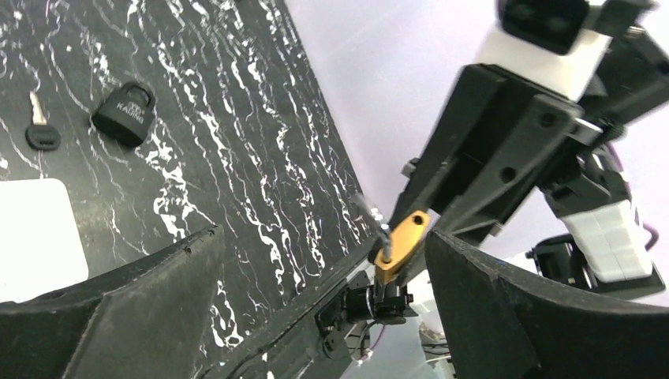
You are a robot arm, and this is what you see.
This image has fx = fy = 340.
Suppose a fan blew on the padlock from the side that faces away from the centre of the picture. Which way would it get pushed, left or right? Right
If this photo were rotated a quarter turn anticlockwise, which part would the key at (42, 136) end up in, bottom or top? Bottom
